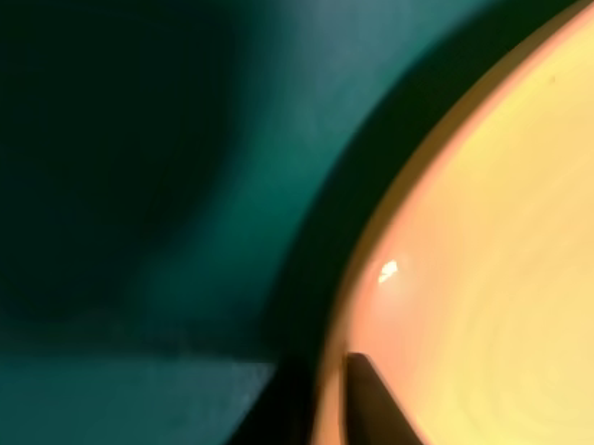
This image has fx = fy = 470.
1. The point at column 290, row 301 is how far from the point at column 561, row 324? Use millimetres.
68 millimetres
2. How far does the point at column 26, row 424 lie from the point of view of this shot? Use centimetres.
10.0 centimetres
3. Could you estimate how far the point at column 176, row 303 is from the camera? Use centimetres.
9.4 centimetres
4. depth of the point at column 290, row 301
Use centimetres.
9.9 centimetres
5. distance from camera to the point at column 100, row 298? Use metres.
0.090 metres
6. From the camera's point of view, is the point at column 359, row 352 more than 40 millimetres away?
Yes
